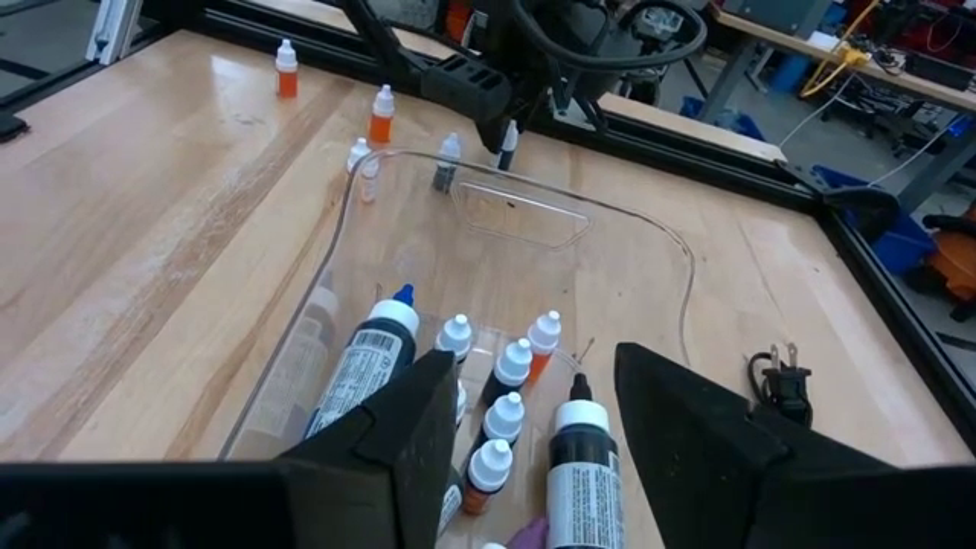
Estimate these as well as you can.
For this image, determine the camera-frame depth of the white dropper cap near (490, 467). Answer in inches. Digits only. 8.3
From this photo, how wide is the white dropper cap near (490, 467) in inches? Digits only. 0.7
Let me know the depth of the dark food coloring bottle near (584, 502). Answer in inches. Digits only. 8.0
